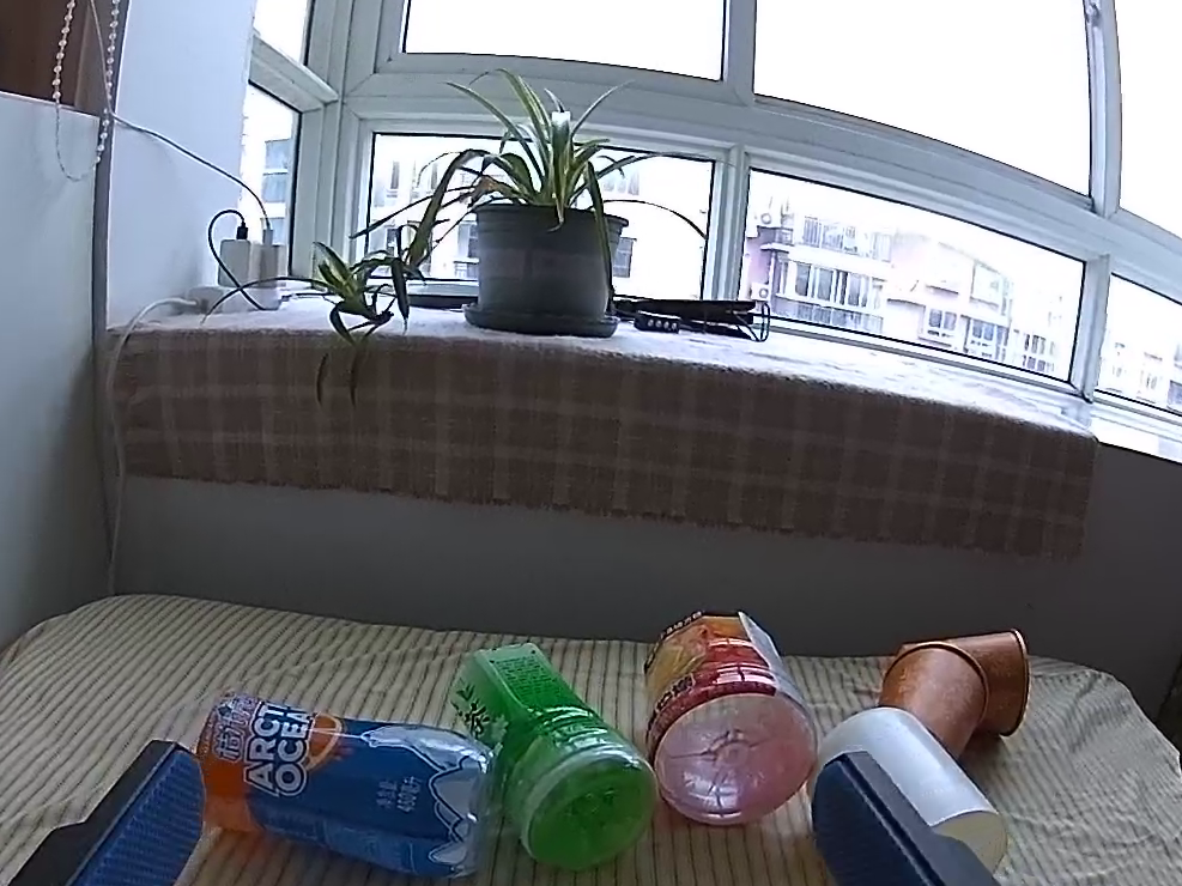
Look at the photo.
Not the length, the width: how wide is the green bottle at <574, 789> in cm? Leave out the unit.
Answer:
5.7
